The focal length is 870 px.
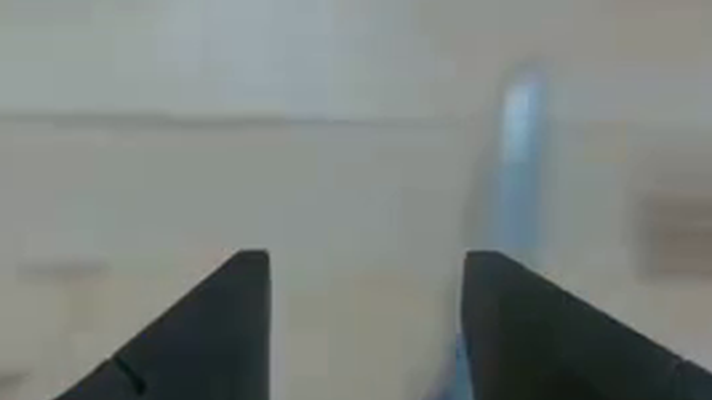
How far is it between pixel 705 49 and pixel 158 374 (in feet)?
0.733

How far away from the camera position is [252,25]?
0.253m

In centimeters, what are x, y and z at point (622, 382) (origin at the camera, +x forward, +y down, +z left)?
(7.4, 1.5, -2.2)

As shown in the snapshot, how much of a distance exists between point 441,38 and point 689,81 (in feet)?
0.234

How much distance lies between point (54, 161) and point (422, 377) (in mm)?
123

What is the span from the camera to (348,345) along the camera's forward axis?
0.248m

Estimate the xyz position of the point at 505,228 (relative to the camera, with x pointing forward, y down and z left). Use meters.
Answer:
(0.250, 0.007, -0.041)

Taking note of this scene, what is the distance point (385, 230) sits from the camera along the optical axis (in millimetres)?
250

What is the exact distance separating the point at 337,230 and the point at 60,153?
85mm

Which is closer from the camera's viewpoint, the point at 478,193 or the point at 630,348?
the point at 630,348

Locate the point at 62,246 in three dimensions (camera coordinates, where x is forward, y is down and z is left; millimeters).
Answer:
(249, 14, 86)

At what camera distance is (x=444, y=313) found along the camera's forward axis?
0.816 ft

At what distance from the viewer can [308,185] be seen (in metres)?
0.250

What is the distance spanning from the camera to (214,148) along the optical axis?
0.823 feet

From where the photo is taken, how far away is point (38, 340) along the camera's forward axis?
247 millimetres

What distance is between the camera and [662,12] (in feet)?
0.834

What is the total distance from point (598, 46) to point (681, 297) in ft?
0.242

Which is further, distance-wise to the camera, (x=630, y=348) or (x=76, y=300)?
(x=76, y=300)

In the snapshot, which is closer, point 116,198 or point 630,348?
point 630,348

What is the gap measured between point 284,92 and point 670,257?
118 mm

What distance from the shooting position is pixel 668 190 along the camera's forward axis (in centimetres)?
25.2
